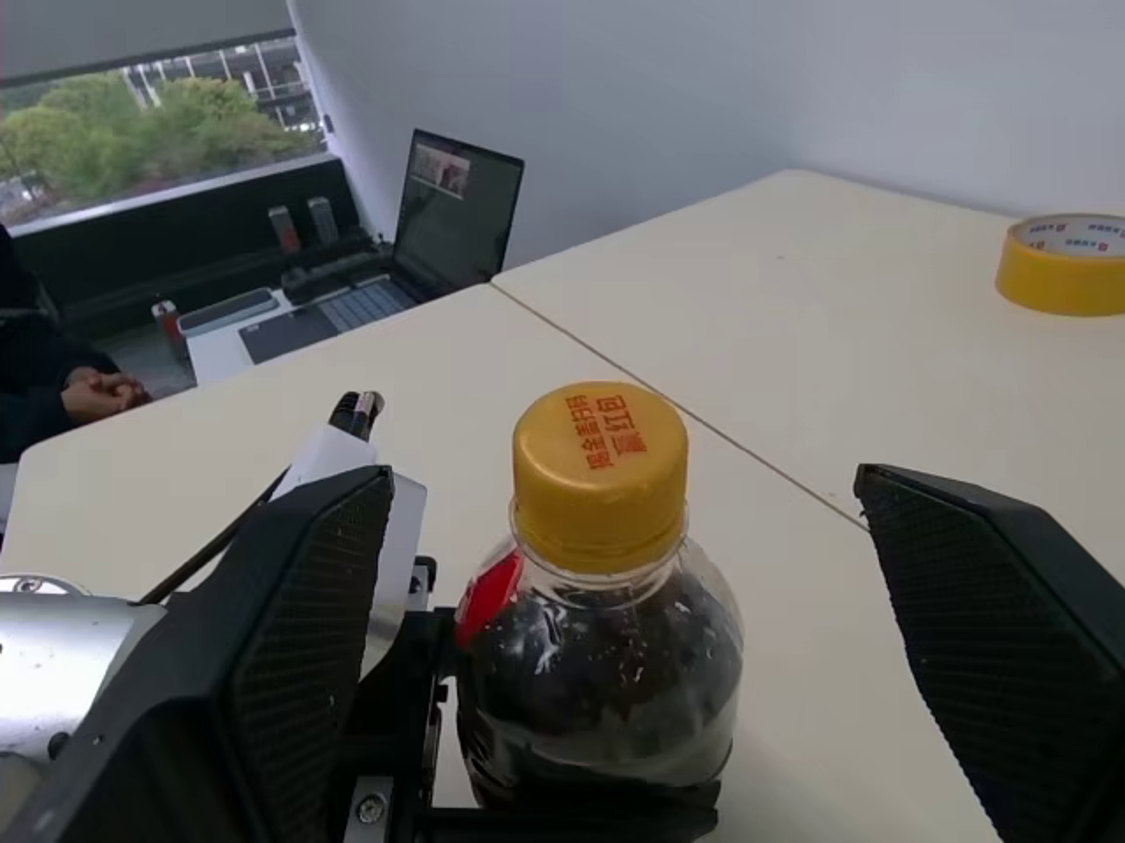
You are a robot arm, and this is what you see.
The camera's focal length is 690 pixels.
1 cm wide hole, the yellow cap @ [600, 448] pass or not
no
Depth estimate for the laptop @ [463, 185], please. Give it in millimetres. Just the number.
920
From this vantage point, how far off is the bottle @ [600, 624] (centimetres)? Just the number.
12.8
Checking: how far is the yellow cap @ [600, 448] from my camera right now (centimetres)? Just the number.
10.7
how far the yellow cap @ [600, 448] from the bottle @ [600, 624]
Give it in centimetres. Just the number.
4.0
